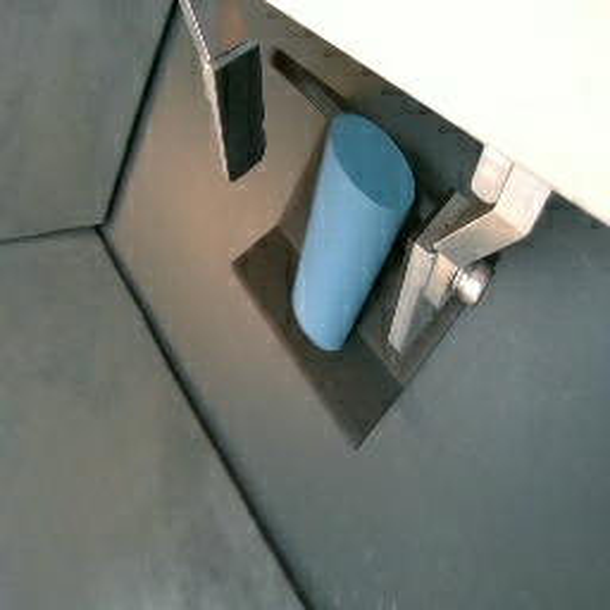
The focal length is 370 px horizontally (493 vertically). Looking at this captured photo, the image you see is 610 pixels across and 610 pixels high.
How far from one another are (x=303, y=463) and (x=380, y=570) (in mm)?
74

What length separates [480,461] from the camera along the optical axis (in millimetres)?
209

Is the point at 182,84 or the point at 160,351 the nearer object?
the point at 182,84

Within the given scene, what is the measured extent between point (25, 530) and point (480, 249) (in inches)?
14.14

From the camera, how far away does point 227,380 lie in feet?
1.018

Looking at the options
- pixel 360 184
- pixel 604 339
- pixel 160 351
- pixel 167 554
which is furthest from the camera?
pixel 160 351

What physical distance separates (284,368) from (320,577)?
120 mm

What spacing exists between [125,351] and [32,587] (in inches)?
5.83

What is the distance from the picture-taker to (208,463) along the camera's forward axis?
30.8 centimetres

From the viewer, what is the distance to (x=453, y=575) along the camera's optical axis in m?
0.222

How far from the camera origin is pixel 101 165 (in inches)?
13.92

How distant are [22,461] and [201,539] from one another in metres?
0.162

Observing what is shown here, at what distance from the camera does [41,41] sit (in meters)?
0.306

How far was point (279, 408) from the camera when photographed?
11.13 inches

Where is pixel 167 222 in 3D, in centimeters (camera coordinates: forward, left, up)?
(33.3, 11.7, 5.5)

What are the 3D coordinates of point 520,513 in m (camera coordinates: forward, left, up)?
(0.200, -0.121, -0.085)

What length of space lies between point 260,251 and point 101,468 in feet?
0.645

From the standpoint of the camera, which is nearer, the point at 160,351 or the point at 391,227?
the point at 391,227

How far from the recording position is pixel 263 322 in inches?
11.20

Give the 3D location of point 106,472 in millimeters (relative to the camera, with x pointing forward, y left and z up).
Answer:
(305, 159, -104)

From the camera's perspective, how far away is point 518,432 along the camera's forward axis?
0.649ft

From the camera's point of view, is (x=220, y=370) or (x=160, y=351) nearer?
(x=220, y=370)

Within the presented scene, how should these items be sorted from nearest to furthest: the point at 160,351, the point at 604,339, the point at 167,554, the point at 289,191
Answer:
the point at 604,339 → the point at 289,191 → the point at 167,554 → the point at 160,351
